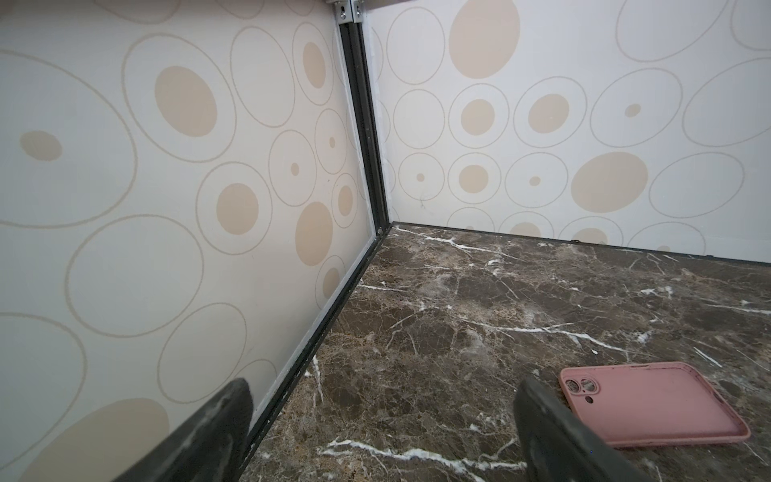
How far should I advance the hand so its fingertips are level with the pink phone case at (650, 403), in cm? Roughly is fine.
~12 cm
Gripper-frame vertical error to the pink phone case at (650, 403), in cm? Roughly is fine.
down 19 cm
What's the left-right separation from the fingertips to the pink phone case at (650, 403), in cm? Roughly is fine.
right 29 cm
